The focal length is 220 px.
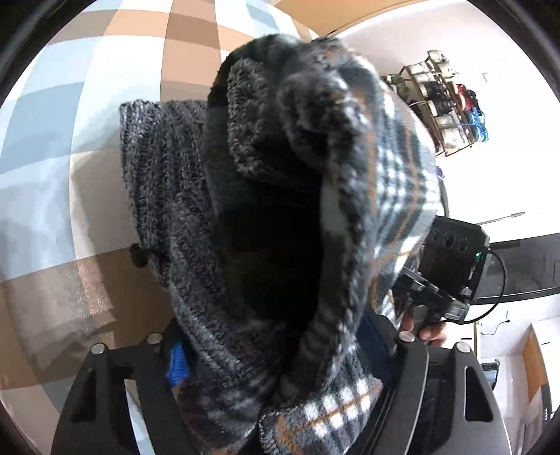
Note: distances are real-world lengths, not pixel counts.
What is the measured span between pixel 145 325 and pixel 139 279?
0.110ft

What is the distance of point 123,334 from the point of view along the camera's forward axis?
4.37 inches

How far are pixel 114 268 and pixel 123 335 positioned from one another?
0.048 metres

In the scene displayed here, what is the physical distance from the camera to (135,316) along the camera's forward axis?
4.75 inches

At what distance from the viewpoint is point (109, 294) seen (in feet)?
0.360

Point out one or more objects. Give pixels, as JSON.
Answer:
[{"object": "thick plaid fleece garment", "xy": [280, 227]}]

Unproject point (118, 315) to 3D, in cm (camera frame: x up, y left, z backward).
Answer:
(-5.4, 11.2, -11.2)

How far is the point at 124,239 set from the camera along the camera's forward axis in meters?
0.122

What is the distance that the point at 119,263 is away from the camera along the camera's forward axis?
0.387 feet

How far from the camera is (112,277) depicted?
11.3 centimetres

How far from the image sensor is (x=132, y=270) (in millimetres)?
125

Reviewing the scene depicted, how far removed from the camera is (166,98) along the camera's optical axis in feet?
0.481

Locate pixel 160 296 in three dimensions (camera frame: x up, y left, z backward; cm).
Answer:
(-4.3, 8.7, -13.7)
